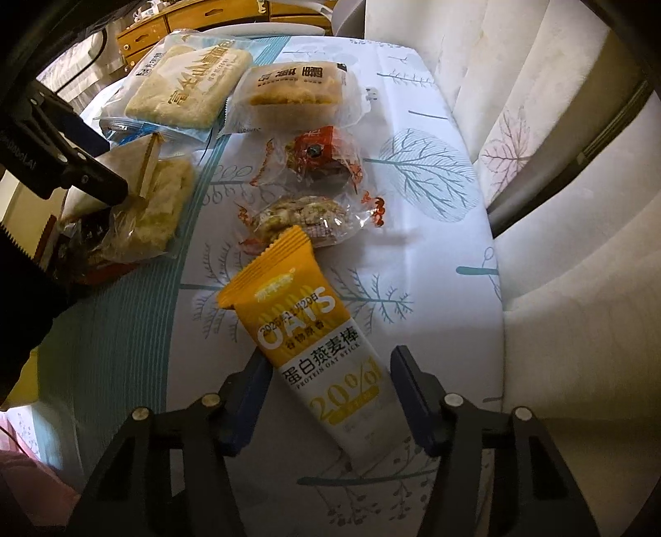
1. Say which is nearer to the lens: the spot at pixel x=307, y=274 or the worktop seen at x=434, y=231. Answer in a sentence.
The closer one is the spot at pixel x=307, y=274.
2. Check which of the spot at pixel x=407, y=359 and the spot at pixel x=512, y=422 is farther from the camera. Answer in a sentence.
The spot at pixel x=407, y=359 is more distant.
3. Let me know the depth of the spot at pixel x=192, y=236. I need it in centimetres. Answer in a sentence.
It's about 14.8 cm away.
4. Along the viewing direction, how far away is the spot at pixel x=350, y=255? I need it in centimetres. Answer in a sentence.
Its depth is about 15.1 cm.
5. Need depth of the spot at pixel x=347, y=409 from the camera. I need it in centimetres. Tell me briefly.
Around 10.8 cm.
